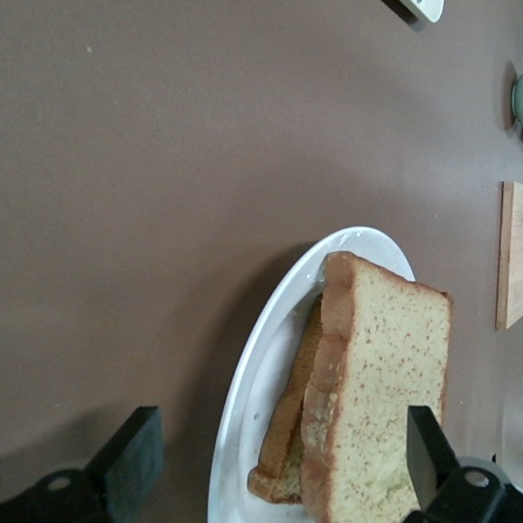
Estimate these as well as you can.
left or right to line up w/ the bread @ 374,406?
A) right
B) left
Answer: A
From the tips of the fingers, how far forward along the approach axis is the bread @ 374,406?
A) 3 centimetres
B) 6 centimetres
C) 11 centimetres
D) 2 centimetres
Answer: B
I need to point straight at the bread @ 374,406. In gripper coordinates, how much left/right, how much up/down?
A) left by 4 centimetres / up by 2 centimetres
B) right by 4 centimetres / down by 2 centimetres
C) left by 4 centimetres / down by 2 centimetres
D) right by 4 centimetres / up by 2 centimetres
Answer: B
